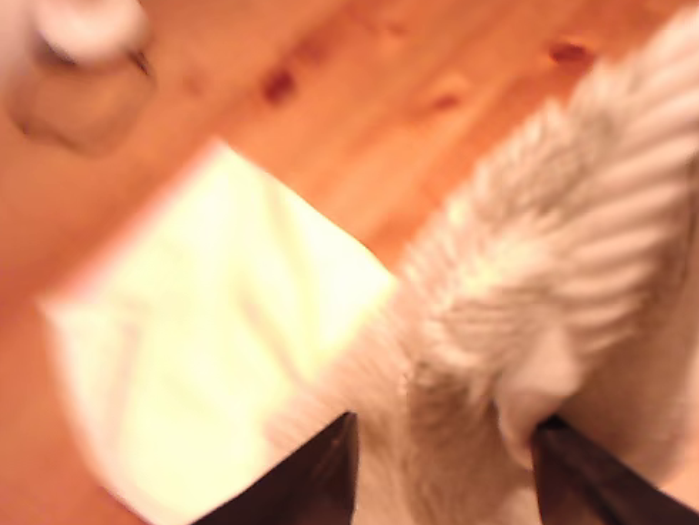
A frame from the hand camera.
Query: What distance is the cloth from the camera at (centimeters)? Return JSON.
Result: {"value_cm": 40.1}
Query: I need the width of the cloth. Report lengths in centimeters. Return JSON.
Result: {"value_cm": 20.0}
